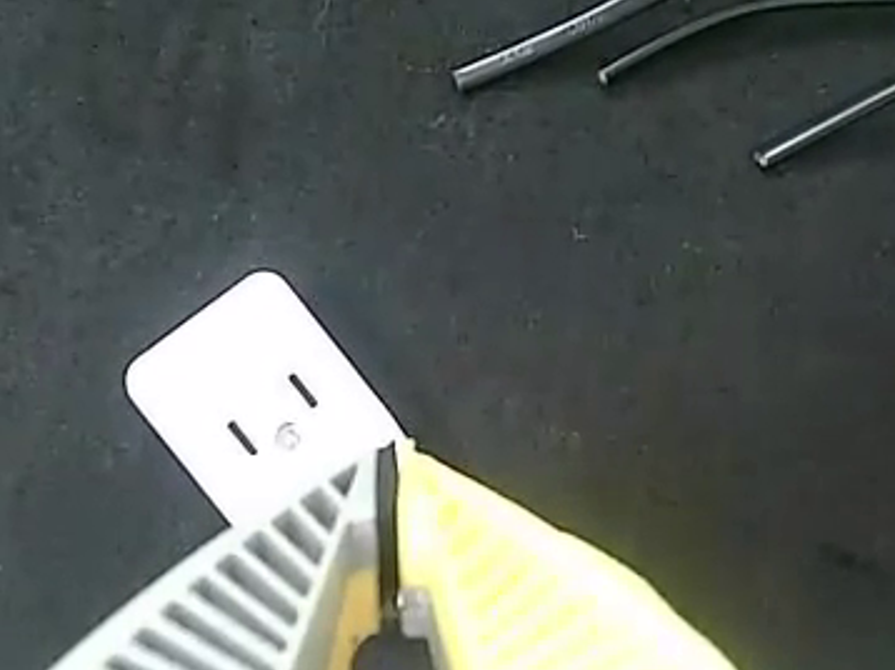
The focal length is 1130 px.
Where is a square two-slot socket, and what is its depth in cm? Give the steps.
Position in the image: (241, 376)
Edge pixels: (182, 464), (335, 344)
Size in the image = √((335 − 182)² + (464 − 344)²) = 194 px
Physical size ≈ 3.2 cm
Distance = focal length × physical size / size in the image = 1130 × 3.2 / 194 = 18.6 cm
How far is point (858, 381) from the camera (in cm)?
21.0
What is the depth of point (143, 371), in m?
0.192
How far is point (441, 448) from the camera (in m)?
0.196
